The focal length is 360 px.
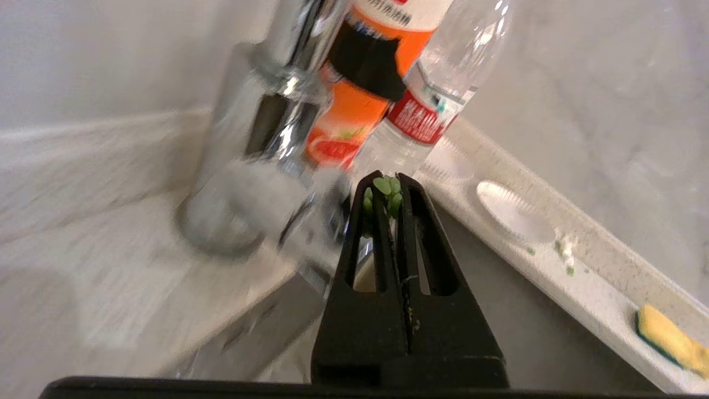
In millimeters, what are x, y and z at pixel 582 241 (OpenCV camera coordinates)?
(313, 58, 486)

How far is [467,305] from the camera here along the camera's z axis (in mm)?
80

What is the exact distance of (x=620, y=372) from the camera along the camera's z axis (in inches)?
15.38

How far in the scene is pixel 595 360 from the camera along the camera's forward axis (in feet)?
1.322

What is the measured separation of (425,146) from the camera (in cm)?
33.1

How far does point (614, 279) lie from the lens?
47.7 centimetres

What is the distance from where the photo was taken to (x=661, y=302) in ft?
1.503

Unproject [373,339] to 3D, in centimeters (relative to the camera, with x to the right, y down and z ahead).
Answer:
(0.4, 2.9, 7.4)

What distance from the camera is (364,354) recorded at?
7.1 cm

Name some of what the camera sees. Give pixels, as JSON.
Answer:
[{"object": "chrome tap", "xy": [265, 127]}]

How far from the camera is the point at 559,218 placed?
494 mm
